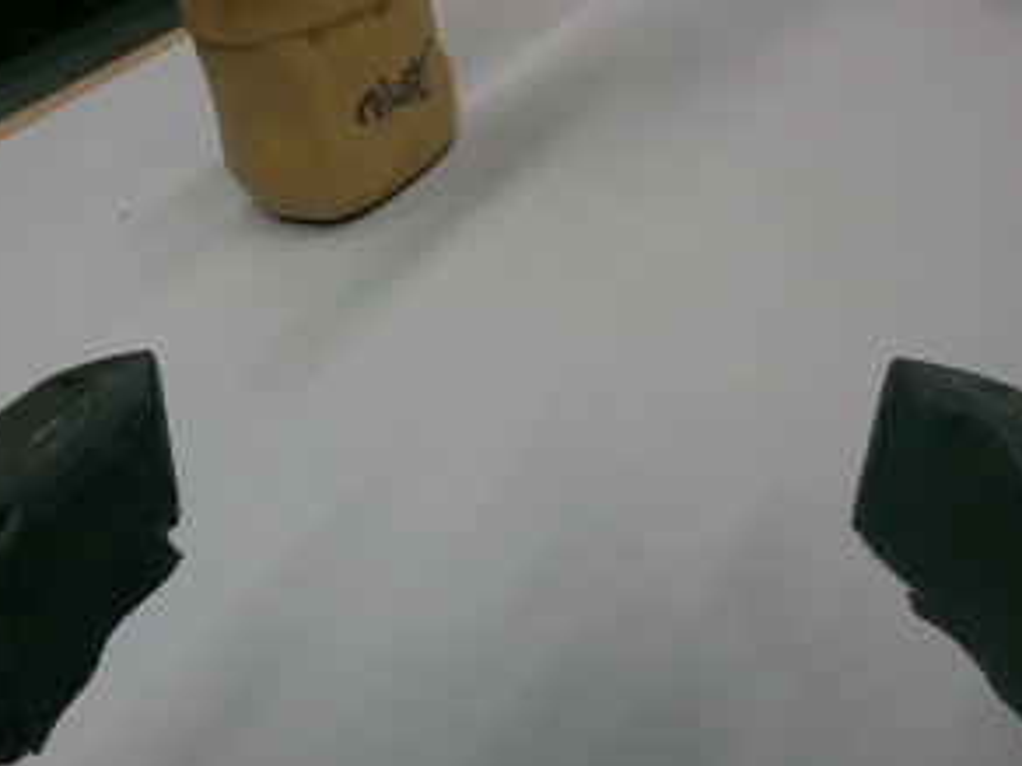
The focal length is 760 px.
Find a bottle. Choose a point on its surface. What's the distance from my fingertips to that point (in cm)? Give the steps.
Where the fingertips would meet: pixel (529, 433), depth ~ 11.2 cm
Bottle: pixel (323, 68), depth ~ 22.2 cm
Forward = object depth - fingertip depth = 22.2 - 11.2 = 11.0 cm
Right of the fingertips ~ -5.0 cm
Down from the fingertips ~ -10.5 cm
Total distance = sqrt(forward**2 + right**2 + down**2) = sqrt(11.0**2 + (-5.0)**2 + (-10.5)**2) = 16.0 cm
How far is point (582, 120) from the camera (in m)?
0.27
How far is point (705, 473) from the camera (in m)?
0.16
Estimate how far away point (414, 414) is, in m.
0.19
